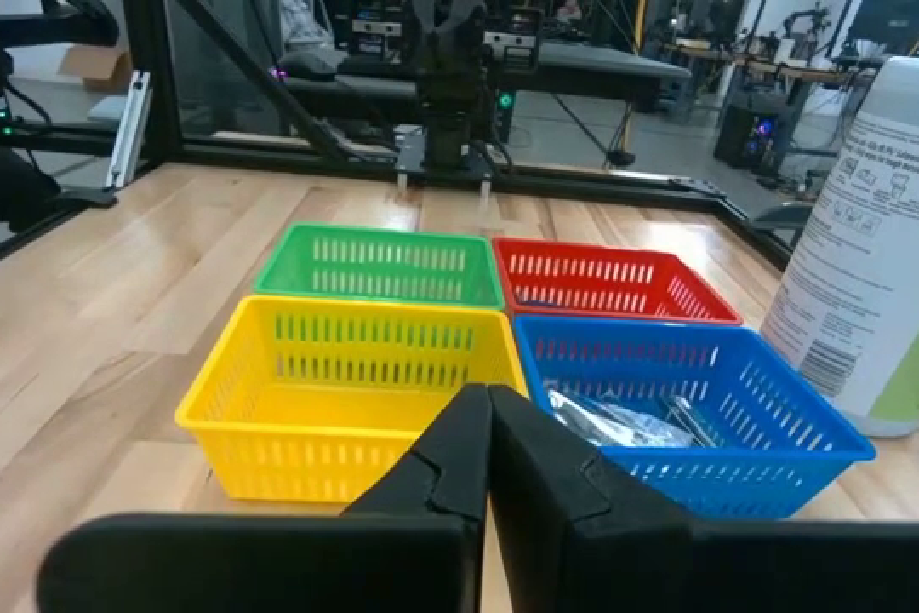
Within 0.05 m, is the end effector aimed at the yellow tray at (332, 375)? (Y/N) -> N
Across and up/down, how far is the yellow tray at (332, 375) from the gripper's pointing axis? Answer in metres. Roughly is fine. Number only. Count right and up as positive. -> -0.08, -0.10
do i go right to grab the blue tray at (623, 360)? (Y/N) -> Y
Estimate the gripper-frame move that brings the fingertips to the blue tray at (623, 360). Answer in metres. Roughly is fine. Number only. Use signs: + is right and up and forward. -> 0.10, -0.09, 0.21
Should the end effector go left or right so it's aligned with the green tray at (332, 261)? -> left
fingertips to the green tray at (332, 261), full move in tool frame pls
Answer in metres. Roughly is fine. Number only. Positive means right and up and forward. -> -0.10, -0.06, 0.32
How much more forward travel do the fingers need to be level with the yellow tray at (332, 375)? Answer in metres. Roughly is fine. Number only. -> 0.20
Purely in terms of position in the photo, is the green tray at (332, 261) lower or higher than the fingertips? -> higher
